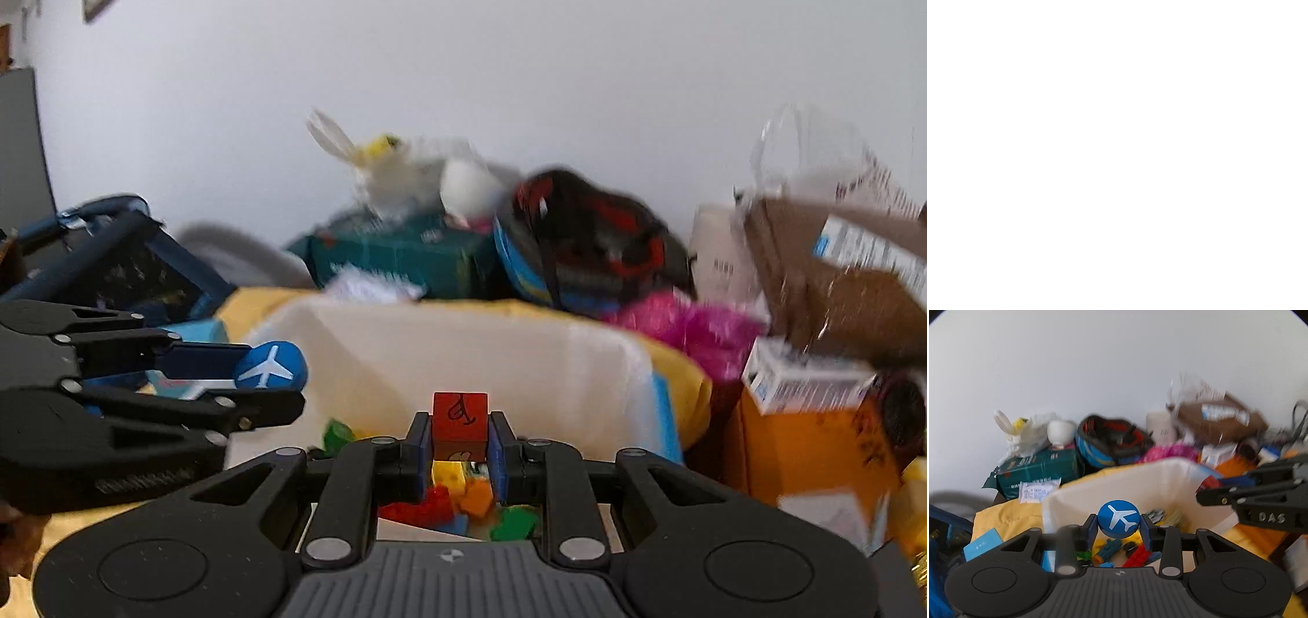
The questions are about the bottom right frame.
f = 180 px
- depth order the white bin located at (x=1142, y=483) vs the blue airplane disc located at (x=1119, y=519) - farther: the white bin
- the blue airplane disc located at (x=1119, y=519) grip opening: 3.2 centimeters
